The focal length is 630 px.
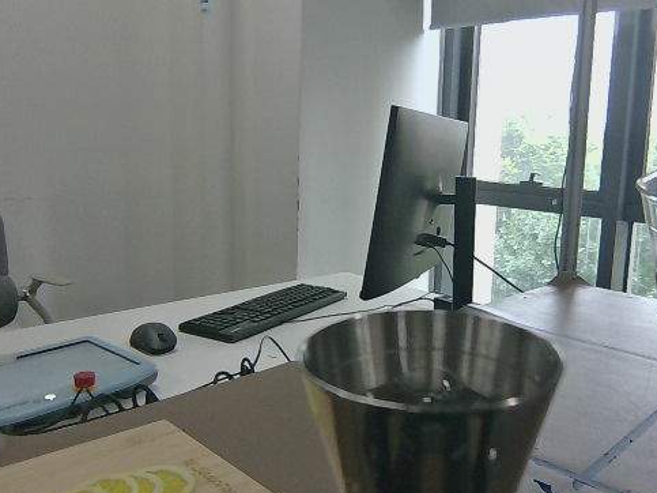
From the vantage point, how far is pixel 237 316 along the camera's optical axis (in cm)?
133.5

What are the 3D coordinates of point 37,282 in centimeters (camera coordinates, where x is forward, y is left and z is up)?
(223.2, 99.0, -12.3)

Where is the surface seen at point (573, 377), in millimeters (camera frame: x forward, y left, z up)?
(810, -321, -172)

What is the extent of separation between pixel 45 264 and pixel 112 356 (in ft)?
5.38

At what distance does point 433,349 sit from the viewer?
0.14 meters

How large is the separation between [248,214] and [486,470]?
2.54 metres

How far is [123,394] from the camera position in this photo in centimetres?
94.5

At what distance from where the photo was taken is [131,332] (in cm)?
126.6

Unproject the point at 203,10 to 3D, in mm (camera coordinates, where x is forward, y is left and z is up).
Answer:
(2493, 484, 918)

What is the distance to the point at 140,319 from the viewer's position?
1.36 metres

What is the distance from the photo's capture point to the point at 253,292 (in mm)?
1596

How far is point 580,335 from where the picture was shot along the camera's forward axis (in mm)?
989

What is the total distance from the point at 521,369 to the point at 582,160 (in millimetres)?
1291

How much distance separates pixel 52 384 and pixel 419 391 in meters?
0.92

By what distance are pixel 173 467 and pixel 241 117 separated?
215.4cm

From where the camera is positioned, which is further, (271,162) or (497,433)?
(271,162)

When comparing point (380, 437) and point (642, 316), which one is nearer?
point (380, 437)

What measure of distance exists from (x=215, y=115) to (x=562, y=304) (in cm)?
177.0

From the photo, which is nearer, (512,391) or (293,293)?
(512,391)

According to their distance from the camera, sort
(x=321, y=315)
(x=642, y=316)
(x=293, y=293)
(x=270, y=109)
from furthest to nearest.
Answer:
1. (x=270, y=109)
2. (x=293, y=293)
3. (x=321, y=315)
4. (x=642, y=316)

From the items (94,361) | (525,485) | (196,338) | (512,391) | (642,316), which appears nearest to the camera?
(512,391)

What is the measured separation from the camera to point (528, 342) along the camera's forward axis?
0.406 ft

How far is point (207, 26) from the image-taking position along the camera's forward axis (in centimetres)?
247.6
